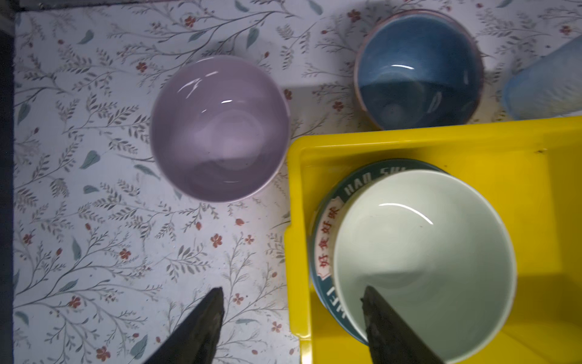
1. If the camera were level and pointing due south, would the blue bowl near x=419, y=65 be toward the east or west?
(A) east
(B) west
(B)
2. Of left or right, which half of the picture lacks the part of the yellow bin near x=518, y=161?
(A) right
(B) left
(B)
